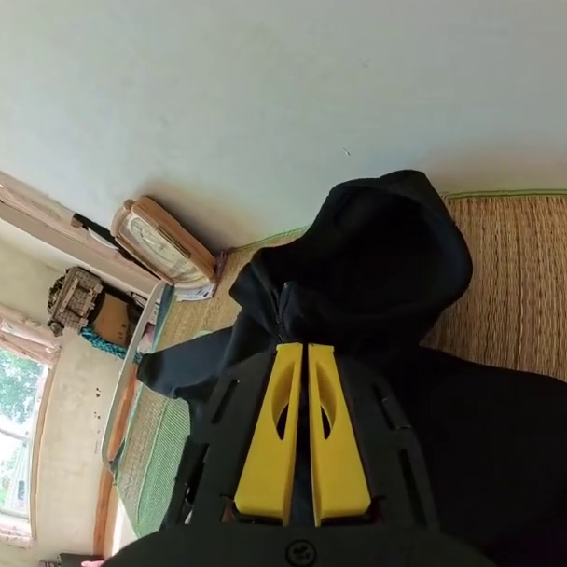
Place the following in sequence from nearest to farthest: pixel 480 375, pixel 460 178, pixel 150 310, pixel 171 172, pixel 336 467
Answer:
pixel 336 467 < pixel 480 375 < pixel 460 178 < pixel 171 172 < pixel 150 310

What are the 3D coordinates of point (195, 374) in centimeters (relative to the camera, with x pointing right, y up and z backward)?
(-20.8, -20.0, -56.2)

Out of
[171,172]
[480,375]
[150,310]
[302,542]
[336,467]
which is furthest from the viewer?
[150,310]

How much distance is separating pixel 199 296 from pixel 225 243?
0.175 meters

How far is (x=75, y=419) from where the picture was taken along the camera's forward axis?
2042mm

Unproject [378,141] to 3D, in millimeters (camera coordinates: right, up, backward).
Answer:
(116, 190, -311)

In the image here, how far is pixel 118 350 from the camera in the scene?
6.667ft

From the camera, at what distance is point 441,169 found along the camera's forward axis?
11.85 inches

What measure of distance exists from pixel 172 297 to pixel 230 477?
3.169 feet

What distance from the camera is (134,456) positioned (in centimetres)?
66.3

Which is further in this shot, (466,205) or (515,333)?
(466,205)

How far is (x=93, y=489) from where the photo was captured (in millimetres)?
1957

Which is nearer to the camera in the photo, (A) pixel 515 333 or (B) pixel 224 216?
(A) pixel 515 333

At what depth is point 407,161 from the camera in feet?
1.042

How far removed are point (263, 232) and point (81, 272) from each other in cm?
187.1

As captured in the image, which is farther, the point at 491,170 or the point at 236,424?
the point at 491,170

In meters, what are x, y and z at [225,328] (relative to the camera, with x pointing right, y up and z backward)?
(-0.128, -0.094, -0.559)

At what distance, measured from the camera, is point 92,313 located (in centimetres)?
178.7

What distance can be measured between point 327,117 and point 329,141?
0.037 meters

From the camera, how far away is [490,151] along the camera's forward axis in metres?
0.241

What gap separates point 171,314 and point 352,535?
3.132 feet

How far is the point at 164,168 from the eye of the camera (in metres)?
0.501

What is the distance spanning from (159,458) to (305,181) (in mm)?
722
